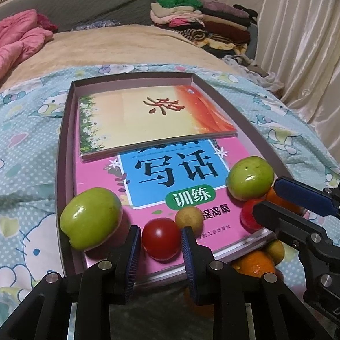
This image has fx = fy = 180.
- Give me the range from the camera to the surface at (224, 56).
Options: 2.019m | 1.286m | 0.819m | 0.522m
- 1.286m
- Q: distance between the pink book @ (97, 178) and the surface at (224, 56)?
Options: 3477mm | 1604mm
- 1604mm
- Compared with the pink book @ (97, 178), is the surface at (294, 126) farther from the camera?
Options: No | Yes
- Yes
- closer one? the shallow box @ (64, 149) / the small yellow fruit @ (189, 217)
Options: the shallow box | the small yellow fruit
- the small yellow fruit
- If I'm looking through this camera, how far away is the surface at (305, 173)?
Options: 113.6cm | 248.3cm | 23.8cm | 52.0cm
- 23.8cm
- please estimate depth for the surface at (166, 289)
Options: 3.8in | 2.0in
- 3.8in
